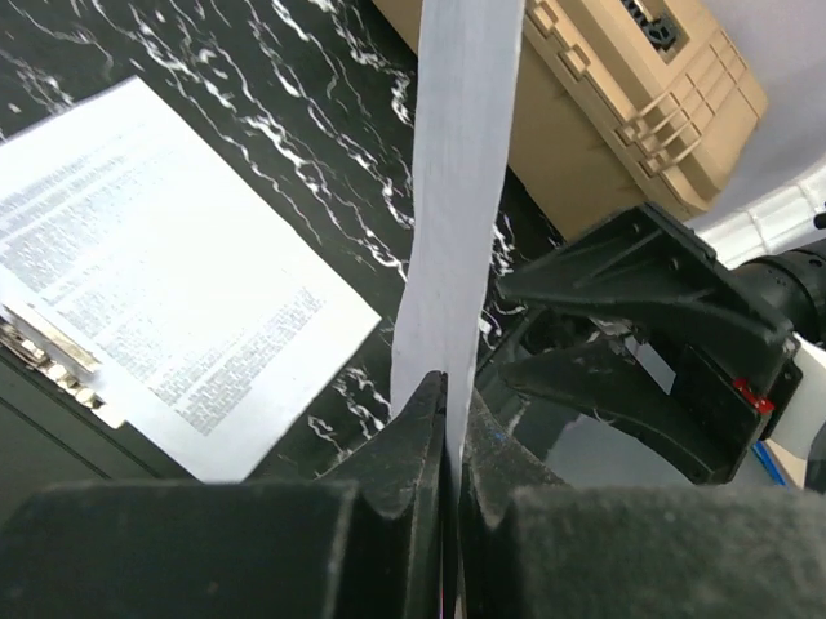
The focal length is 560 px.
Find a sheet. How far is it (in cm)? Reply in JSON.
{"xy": [100, 225], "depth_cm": 42.4}
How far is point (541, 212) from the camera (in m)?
0.701
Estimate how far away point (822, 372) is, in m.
0.224
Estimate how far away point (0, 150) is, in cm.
40.3
